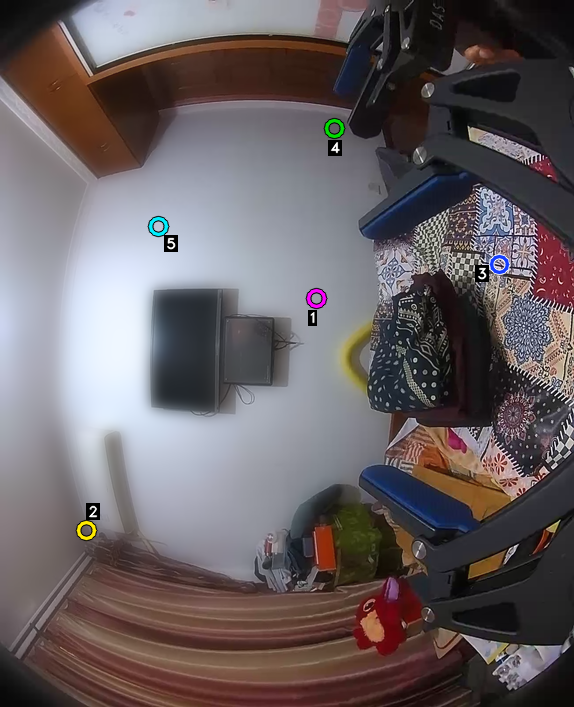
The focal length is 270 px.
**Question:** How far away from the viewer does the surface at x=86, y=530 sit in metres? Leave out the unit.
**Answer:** 1.40

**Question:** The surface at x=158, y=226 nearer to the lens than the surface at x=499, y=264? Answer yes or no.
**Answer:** No

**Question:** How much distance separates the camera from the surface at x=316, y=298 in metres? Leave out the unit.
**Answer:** 1.65

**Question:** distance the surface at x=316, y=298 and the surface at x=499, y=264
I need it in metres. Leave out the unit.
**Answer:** 1.27

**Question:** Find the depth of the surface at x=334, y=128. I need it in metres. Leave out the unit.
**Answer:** 1.65

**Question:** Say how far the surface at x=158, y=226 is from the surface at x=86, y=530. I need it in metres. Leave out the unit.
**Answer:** 2.44

